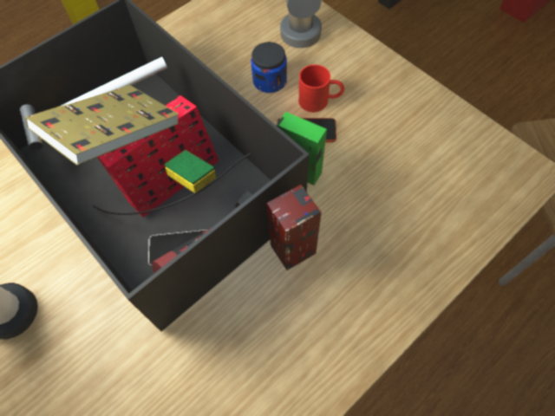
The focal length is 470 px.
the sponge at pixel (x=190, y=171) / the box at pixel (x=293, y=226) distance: 24 centimeters.
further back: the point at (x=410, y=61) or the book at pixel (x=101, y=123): The point at (x=410, y=61).
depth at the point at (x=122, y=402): 88 centimeters.
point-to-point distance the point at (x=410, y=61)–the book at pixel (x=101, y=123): 185 centimeters.
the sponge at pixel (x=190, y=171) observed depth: 90 centimeters.
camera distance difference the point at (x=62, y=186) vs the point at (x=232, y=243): 20 centimeters.
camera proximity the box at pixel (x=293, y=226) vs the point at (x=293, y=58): The box at pixel (x=293, y=226).
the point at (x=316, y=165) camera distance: 102 centimeters.
